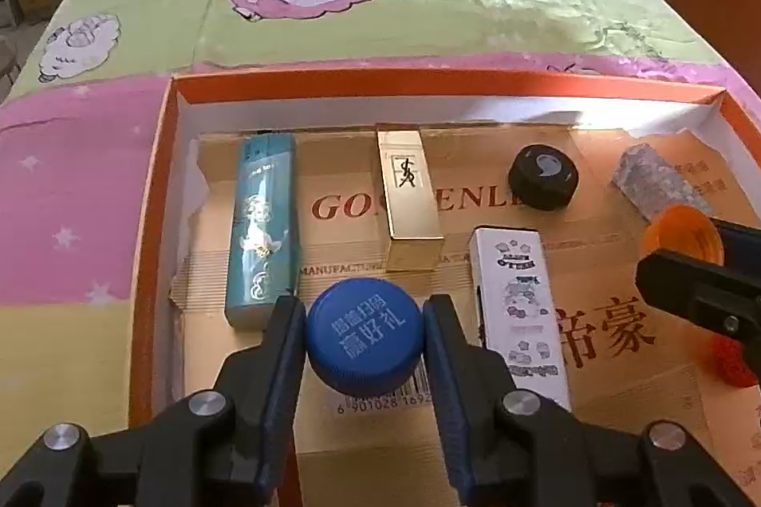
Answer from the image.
Suppose the robot spins its wrist half a turn around the camera's viewing axis. Would the black cap @ 541,174 then appear left or right of the blue bottle cap @ 364,329?
Answer: left
Would the black cap @ 541,174 take up less of the picture if it were relocated to the blue bottle cap @ 364,329's position?
Answer: no
If the arm must approach the blue bottle cap @ 364,329 from the side without crossing over the black cap @ 541,174 in the image, should it come from the right or left?
Answer: left
Sorting by position in the frame with the lowest in the image listed first, which of the black cap @ 541,174 or the blue bottle cap @ 364,329 comes first?
Answer: the blue bottle cap
In pixel coordinates with the origin at the top-left and y increasing downward, which has the smaller y value: the blue bottle cap @ 364,329 or the black cap @ 541,174?
Answer: the black cap
